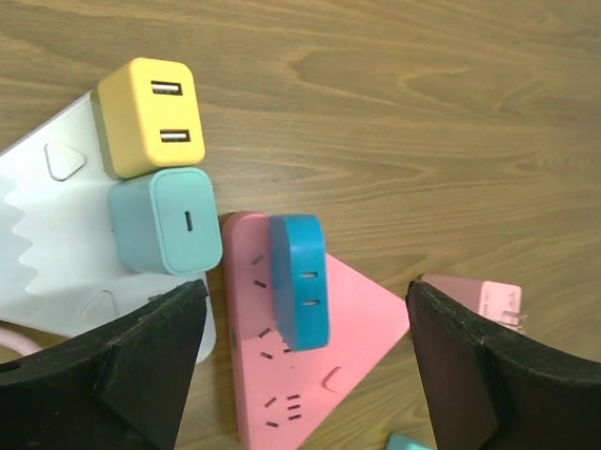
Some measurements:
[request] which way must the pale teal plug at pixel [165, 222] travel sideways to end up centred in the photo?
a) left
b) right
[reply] b) right
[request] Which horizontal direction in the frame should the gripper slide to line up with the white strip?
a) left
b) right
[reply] a) left
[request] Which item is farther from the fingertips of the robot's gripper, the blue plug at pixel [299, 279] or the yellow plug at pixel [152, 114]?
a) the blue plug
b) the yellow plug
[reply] b) the yellow plug
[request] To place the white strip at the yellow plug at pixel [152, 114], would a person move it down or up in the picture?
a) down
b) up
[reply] b) up
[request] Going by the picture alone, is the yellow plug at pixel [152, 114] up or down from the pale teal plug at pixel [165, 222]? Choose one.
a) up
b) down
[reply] a) up
